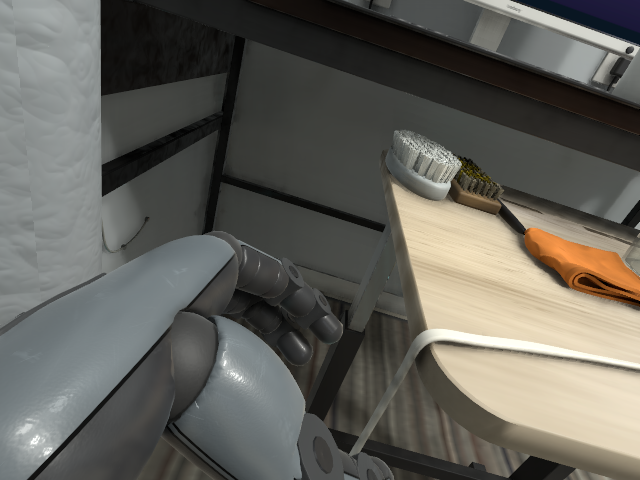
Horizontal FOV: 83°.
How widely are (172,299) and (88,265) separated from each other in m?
0.328

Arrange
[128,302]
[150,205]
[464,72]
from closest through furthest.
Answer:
[128,302]
[464,72]
[150,205]

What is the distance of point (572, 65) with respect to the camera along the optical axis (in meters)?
0.867

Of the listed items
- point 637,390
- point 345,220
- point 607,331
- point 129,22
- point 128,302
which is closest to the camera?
point 128,302

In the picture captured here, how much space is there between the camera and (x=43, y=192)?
0.280 meters

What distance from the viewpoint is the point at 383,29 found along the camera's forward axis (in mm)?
332

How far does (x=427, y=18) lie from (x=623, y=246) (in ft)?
2.263

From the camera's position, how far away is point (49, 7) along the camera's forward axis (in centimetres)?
22.7

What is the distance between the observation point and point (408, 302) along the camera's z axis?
0.677 feet

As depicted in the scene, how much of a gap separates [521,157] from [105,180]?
97.4cm

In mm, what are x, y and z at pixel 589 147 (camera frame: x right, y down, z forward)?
(279, -96, 375)

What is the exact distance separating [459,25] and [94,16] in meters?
0.839

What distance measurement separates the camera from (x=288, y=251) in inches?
46.47

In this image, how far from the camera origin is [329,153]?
1.019 meters

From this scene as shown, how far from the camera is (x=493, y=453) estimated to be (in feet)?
2.851

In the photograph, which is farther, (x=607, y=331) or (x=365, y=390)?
(x=365, y=390)

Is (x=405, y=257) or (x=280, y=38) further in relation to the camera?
(x=280, y=38)

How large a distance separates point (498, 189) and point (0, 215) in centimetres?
43.1

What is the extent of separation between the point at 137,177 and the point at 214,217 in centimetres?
42.8

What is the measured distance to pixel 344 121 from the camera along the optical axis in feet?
3.198

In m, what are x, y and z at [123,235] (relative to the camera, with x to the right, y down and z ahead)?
(-0.357, -0.008, 0.659)

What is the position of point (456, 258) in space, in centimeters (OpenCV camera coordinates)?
(9.4, 1.3, 25.1)

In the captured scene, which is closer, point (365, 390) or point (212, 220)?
point (365, 390)
